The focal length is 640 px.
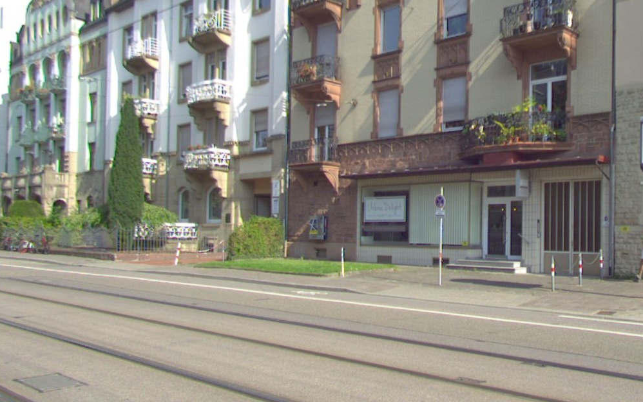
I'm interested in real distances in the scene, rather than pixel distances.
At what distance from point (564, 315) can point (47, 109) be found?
50.0m

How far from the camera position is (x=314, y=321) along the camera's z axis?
11.1 m

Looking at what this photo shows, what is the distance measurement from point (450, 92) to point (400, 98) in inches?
95.8

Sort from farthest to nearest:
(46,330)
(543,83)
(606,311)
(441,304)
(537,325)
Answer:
(543,83)
(441,304)
(606,311)
(537,325)
(46,330)

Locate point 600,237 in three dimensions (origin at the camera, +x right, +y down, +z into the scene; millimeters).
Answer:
(8826, 1106, 19231)

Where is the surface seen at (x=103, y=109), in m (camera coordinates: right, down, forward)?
(-14.59, -6.06, 47.25)

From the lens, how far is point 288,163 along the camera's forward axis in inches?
1233

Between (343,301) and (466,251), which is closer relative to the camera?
(343,301)

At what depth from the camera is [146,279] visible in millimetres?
21738

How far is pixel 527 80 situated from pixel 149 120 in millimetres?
25583

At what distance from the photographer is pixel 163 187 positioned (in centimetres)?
4032

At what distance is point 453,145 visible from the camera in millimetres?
23650

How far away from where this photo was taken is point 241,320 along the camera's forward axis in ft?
36.0

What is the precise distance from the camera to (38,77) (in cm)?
5551

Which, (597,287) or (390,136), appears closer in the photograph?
(597,287)

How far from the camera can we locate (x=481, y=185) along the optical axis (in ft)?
76.5

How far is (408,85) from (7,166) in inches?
1853

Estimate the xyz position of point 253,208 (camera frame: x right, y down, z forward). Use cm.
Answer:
(-340, 38, 3453)

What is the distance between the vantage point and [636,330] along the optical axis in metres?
10.3

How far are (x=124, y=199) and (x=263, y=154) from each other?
668cm

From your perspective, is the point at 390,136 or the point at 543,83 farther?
the point at 390,136

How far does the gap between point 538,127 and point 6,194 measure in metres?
46.6

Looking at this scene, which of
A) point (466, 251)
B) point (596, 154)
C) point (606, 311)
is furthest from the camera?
point (466, 251)
